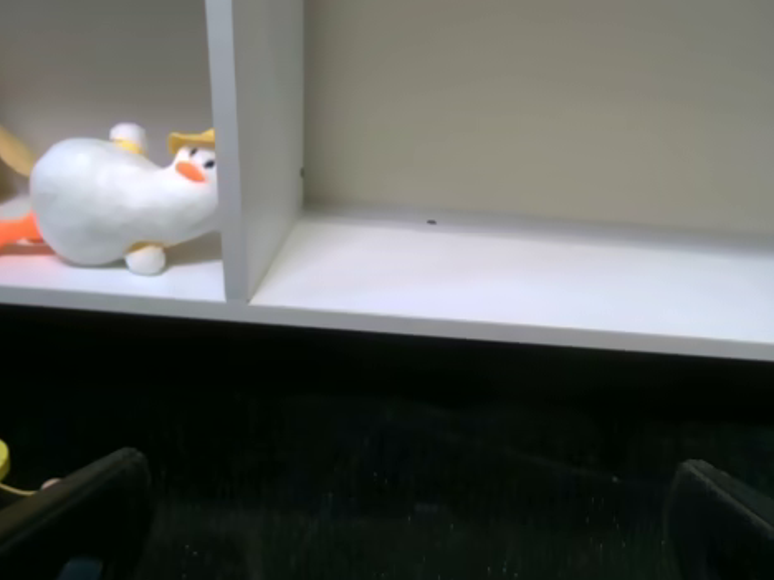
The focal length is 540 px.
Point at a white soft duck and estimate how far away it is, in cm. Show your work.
Position in the image: (121, 207)
Edge pixels: (75, 263), (85, 140)
Size in the image = √((85 − 75)² + (263 − 140)²) = 123 px
Physical size ≈ 8.3 cm
Depth = focal length × physical size / size in the image = 540 × 8.3 / 123 = 36.4 cm
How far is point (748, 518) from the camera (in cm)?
7.5
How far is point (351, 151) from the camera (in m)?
0.496
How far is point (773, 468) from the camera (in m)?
0.381
